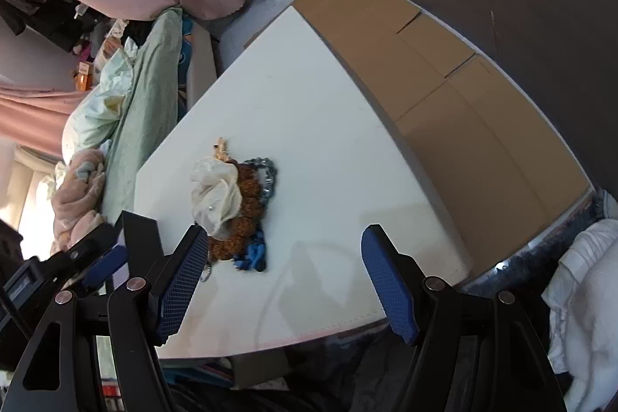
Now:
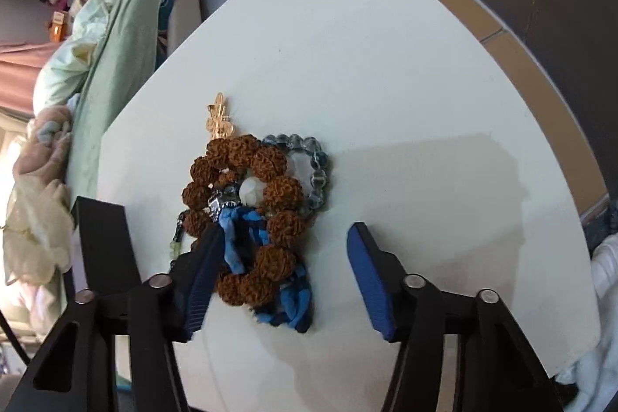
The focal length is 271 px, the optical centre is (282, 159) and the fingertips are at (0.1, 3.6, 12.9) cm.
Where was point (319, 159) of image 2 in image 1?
[269, 169]
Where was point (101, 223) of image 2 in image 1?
[139, 232]
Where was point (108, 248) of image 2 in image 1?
[144, 248]
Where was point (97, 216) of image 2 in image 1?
[136, 228]
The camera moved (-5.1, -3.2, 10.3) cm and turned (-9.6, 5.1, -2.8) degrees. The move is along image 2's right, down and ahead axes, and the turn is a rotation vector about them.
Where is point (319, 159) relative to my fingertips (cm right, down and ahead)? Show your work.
Same point in image 1: (269, 169)
Lens distortion: small
Corrected for the turn = (269, 169) rotated by (9.6, -5.1, 2.8) degrees = (245, 122)
Parallax in x = 245 − 319 = -74 px
Pixels from centre = 245 − 282 = -37 px
Depth = (focal length × move right − pixels from centre × move ahead) / parallax = (271 × (-5.1) − (-37) × 10.3) / (-74) = (-1382.1 − (-381.1)) / (-74) = -1001 / (-74) = 13.5 cm
Right of the camera = (x − centre x) × depth / focal length = (319 − 282) × 13.5 / 271 = 1.8 cm
Down from the camera = (y − centre y) × depth / focal length = (159 − 159) × 13.5 / 271 = 0.0 cm
From the fingertips = (right, down, depth) − fingertips = (1.8, 0.0, 13.5) − (0.1, 3.6, 12.9) = (1.7, -3.6, 0.6) cm
Would the fingertips close on that exact spot? no
